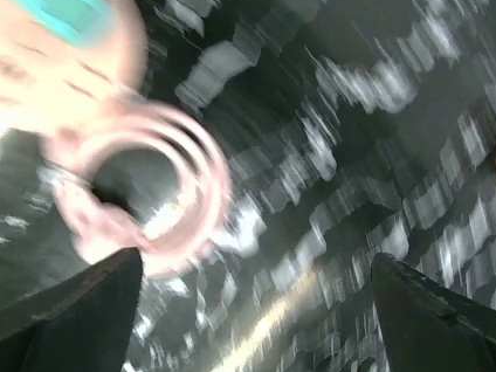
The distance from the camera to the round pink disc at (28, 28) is 23 cm.
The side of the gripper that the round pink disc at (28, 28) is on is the left.
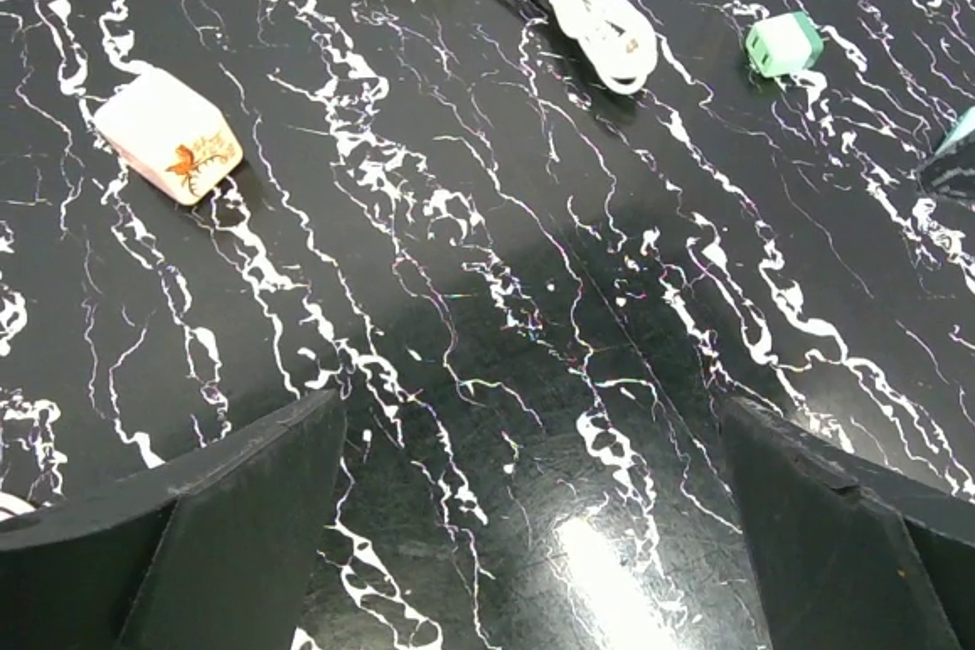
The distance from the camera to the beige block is 41 cm.
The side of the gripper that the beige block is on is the left.
